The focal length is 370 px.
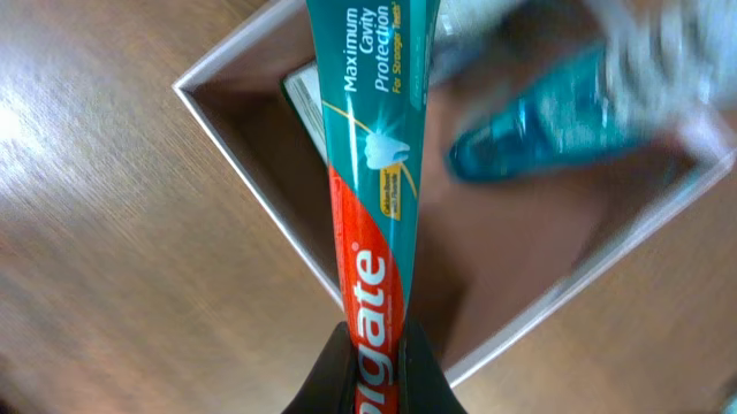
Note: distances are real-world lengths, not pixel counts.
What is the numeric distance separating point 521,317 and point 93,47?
328 mm

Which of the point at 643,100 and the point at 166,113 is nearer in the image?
the point at 643,100

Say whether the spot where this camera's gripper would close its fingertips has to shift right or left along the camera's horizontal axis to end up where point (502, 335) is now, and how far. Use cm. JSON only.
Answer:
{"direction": "right", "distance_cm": 6.8}

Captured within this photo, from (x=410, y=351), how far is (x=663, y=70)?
0.366 ft

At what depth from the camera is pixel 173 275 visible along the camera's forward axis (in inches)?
10.41

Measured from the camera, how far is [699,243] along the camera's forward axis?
0.903ft

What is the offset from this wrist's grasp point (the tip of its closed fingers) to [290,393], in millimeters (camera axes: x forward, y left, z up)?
(171, 53, -100)

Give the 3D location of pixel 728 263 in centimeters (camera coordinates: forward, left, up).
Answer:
(27.6, -27.0, -4.4)

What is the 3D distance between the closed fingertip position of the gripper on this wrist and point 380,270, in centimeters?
3.1

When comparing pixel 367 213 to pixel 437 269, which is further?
pixel 437 269

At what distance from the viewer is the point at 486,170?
211 mm

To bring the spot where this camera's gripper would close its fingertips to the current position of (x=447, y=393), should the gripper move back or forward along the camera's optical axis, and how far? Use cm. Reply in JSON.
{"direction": "back", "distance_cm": 3.3}

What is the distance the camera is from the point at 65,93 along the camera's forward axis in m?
0.263

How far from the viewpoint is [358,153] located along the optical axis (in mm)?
68

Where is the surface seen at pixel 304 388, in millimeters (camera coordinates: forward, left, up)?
(63, 10, -31)

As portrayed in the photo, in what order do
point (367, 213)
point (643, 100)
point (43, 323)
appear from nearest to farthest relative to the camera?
point (367, 213)
point (643, 100)
point (43, 323)

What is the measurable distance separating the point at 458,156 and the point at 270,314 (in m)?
0.170

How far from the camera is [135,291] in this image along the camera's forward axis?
0.264m

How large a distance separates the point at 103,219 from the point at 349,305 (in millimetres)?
261

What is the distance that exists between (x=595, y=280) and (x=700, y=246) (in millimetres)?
84

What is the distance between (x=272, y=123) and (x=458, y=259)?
16.5 centimetres

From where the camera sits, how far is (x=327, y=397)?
60mm

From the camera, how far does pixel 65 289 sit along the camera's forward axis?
0.862 ft

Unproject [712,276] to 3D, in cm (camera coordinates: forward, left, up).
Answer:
(27.5, -25.8, -5.3)

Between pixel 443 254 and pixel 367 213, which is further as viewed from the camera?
pixel 443 254

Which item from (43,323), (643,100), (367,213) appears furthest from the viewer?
(43,323)

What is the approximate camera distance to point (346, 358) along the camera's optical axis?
74mm
